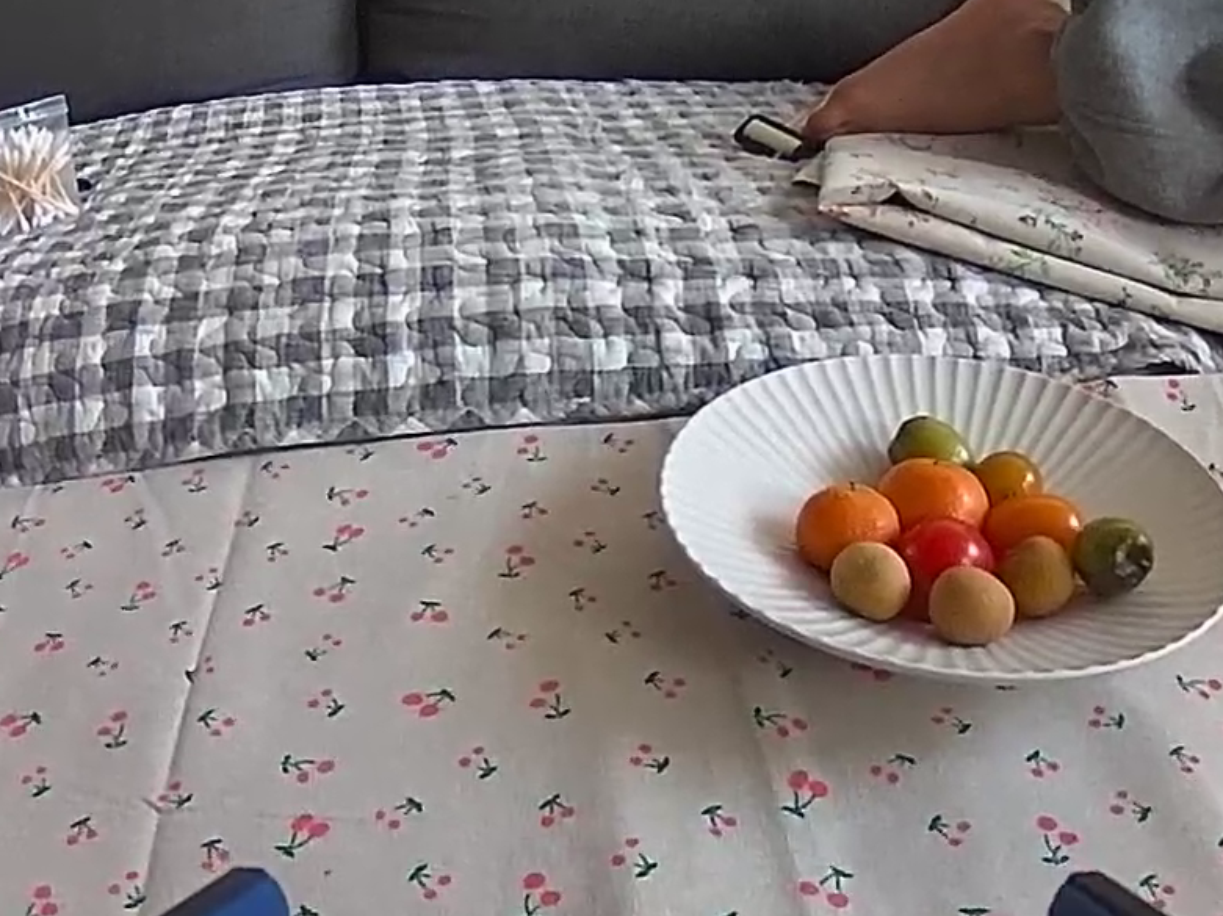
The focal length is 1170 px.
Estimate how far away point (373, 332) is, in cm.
51.7
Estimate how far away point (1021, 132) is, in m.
0.708
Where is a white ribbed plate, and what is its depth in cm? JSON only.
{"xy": [808, 426], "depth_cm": 47.1}
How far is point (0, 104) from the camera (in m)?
0.856
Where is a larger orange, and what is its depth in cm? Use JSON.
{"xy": [930, 490], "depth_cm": 41.7}
